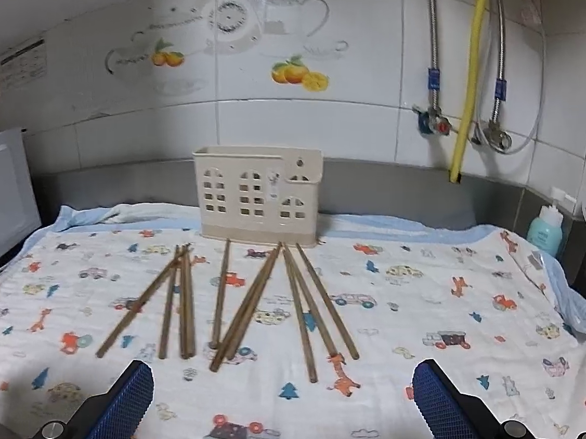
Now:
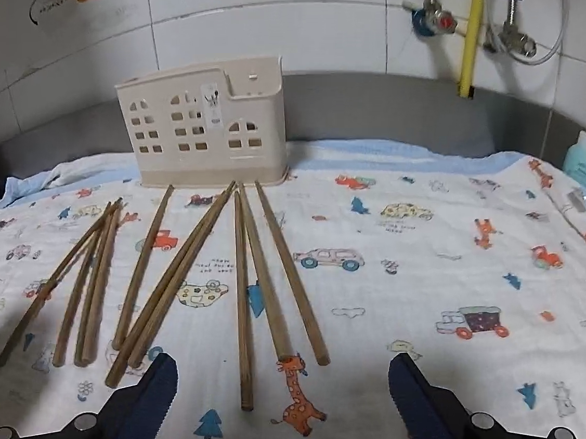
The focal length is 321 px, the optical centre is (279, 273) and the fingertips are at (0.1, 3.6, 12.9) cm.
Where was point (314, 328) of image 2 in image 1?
[348, 339]
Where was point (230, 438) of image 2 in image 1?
[303, 398]
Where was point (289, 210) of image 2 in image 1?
[323, 266]
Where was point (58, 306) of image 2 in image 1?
[151, 318]
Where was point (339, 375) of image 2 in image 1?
[365, 365]
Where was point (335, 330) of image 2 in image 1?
[360, 340]
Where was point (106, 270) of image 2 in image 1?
[191, 296]
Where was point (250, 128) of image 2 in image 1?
[298, 204]
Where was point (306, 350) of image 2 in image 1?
[344, 351]
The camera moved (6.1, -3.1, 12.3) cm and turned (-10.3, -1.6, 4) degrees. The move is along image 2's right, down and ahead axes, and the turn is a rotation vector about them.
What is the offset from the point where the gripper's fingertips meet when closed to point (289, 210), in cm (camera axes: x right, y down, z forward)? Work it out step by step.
In image 1: (323, 266)
Lens distortion: small
Without the rotation = (323, 266) rotated by (10.3, 1.6, -4) degrees = (331, 204)
Parallax in x = 331 - 289 = 42 px
Pixels from centre = 331 - 279 = 52 px
Depth = (focal length × move right - pixels from centre × move ahead) / parallax = (321 × 6.1 - 52 × 12.3) / 42 = (1958.1 - 639.6) / 42 = 1318.5 / 42 = 31.4 cm
Right of the camera ≈ 0.9 cm
Down from the camera ≈ -6.3 cm
Offset = (right, down, depth) - fingertips = (0.9, -6.3, 31.4) - (0.1, 3.6, 12.9) = (0.8, -9.9, 18.5) cm
Between the fingers? no
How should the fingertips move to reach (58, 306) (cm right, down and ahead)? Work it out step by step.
In image 1: (151, 318)
Lens distortion: too large to triangulate
Estimated depth ≈ 23.6 cm
Right of the camera ≈ -19.8 cm
Down from the camera ≈ 2.9 cm
Offset = (right, down, depth) - fingertips = (-19.8, 2.9, 23.6) - (0.1, 3.6, 12.9) = (-19.9, -0.7, 10.7) cm
Between the fingers? no
